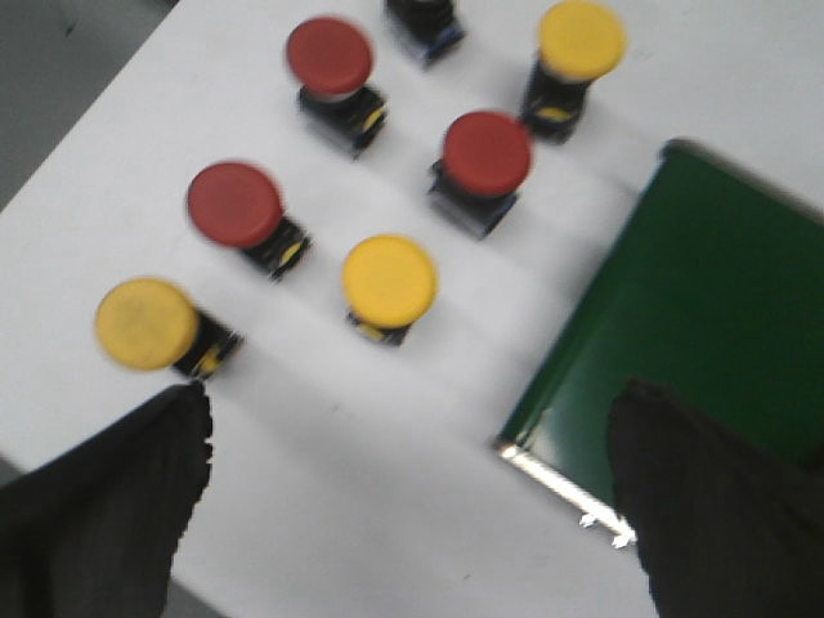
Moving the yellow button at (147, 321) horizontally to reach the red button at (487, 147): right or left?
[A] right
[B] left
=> A
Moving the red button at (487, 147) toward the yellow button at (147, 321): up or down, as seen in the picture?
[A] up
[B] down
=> B
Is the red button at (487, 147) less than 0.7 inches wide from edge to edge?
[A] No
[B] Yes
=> A
